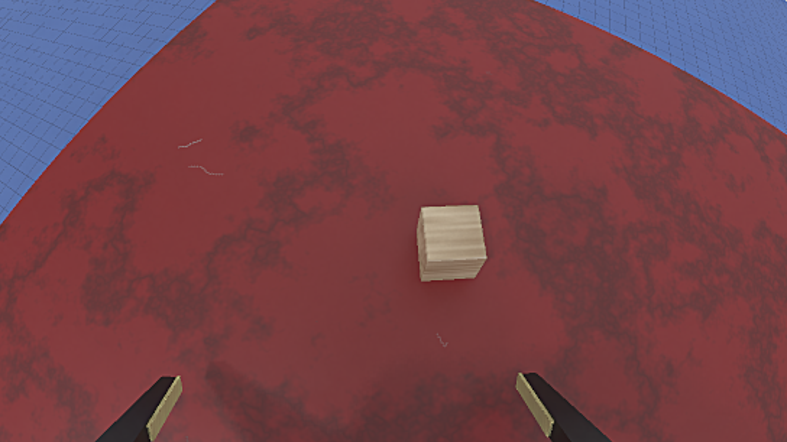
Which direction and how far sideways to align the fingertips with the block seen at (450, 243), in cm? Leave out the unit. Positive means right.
+3.1

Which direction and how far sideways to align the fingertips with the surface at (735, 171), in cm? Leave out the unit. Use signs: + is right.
+19.0

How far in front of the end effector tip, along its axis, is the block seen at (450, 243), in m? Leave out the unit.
0.022

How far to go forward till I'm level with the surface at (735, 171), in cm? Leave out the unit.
5.3

